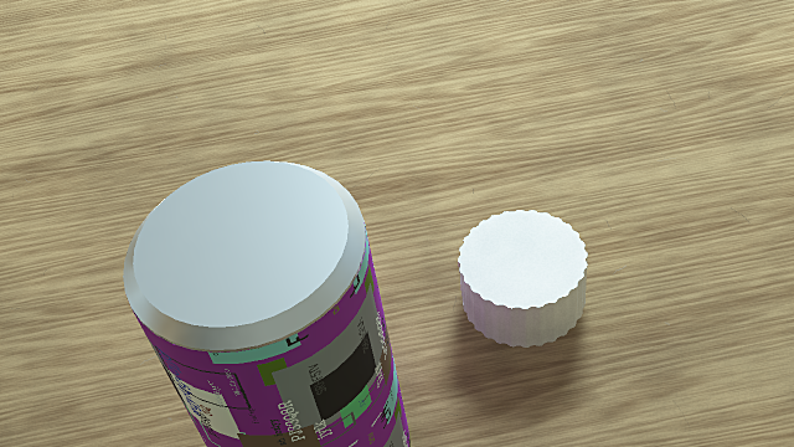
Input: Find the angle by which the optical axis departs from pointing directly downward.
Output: 42 degrees.
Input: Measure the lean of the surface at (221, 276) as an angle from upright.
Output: 90 degrees.
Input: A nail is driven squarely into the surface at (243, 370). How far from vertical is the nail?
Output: 90 degrees.
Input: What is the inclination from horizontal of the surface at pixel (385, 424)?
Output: 90 degrees.
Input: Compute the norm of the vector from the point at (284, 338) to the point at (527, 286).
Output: 14.0 cm.
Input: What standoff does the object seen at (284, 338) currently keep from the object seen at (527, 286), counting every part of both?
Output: 4.5 cm.
